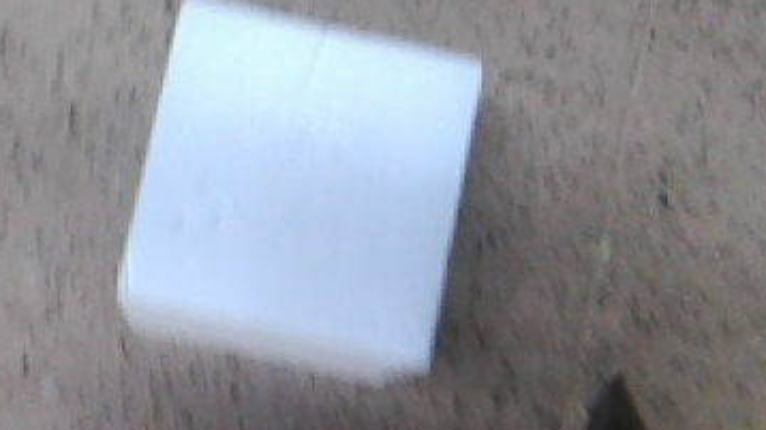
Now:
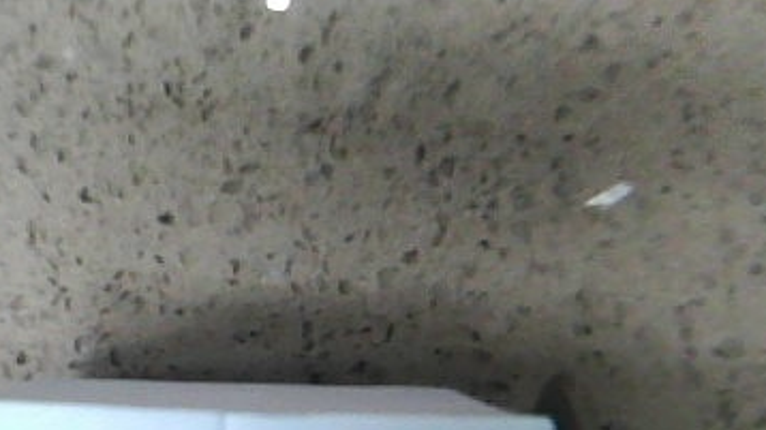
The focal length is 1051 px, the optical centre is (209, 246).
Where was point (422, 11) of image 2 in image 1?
out of view
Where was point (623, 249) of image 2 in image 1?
[31, 14]
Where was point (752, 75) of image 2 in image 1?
out of view
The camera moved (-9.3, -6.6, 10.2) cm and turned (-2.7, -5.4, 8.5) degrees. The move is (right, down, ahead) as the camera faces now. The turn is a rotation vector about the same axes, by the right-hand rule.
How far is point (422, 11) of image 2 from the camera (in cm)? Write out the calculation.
In image 1: out of view, so can't triangulate
Depth ≈ 17.2 cm
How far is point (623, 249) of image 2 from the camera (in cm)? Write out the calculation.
In image 1: (31, 14)
Lens distortion: small
Without the rotation = (31, 14) rotated by (2.7, 5.4, -8.5) degrees = (94, -13)
Parallax in x = 94 - 623 = -529 px
Pixels from centre = 94 - 209 = -115 px
Depth = (focal length * move right - pixels from centre * move ahead) / parallax = (1051 * (-9.3) - (-115) * 10.2) / (-529) = (-9774.3 - (-1173)) / (-529) = -8601.3 / (-529) = 16.3 cm
